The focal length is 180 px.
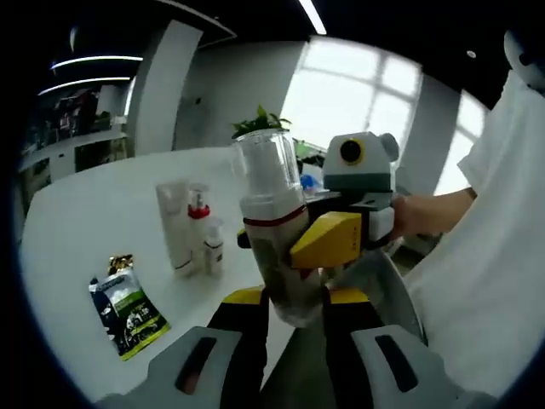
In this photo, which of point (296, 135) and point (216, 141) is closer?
point (296, 135)

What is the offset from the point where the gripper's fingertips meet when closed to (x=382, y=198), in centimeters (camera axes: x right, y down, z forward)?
(8.0, -6.0, 1.2)

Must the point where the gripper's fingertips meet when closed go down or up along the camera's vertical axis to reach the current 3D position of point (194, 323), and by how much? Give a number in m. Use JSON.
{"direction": "down", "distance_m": 0.127}

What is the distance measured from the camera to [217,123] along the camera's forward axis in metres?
2.537

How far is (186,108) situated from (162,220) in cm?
344.4

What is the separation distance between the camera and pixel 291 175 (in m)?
0.084

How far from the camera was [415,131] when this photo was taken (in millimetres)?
1685

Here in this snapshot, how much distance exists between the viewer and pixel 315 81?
198.7 cm

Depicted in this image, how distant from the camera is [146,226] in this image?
1.166 feet

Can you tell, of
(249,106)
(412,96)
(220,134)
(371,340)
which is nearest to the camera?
(371,340)

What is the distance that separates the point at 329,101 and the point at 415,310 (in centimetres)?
245.8

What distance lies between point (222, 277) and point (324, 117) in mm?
2328

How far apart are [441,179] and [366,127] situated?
48.00 inches

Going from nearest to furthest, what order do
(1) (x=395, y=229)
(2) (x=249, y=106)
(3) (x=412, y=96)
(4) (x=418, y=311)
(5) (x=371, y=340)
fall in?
(5) (x=371, y=340)
(4) (x=418, y=311)
(1) (x=395, y=229)
(3) (x=412, y=96)
(2) (x=249, y=106)

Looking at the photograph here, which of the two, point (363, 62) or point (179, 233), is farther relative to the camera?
point (363, 62)

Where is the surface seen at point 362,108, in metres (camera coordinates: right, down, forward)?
(0.924, -1.293, 1.912)

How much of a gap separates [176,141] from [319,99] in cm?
269.7

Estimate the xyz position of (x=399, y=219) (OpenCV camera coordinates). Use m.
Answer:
(0.137, 0.012, 0.196)

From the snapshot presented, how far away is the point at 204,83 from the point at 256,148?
3.479m

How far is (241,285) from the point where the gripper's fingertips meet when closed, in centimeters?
23.2

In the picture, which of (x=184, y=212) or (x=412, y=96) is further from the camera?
(x=412, y=96)

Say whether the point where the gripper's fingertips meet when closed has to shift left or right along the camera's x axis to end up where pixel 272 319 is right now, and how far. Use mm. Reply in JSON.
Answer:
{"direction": "left", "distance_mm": 27}

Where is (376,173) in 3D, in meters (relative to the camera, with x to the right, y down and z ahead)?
(0.085, -0.036, 0.159)

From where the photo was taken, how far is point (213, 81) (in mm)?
2297

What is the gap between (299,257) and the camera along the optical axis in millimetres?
76

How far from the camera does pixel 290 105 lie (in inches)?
86.54

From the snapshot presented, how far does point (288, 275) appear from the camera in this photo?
3.51 inches
